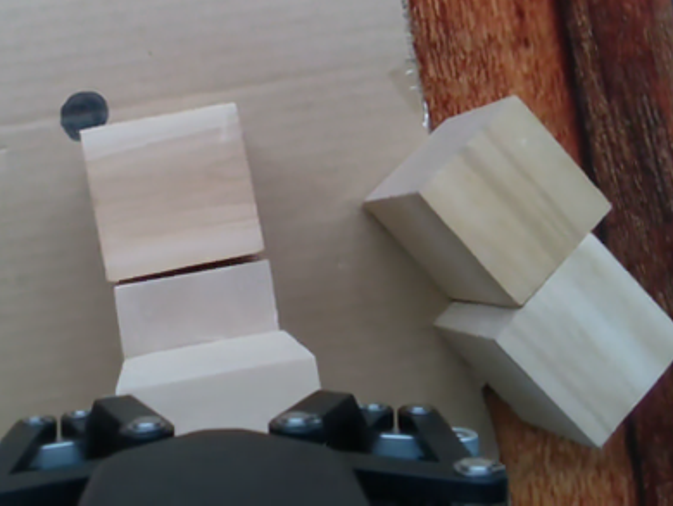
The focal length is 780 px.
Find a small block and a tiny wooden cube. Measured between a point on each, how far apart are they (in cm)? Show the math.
Small block: at (572, 353), depth: about 30.4 cm
Tiny wooden cube: at (169, 180), depth: about 29.2 cm
Gap across the image: about 16.9 cm
Depth gap = 30.4 - 29.2 = 1.2 cm
Straight-line distance = sqrt(gap across the image^2 + depth gap^2) = sqrt(16.9^2 + 1.2^2) = 16.9 cm
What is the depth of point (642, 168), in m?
0.376
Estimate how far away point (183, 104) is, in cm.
35.5
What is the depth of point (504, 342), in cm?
30.0
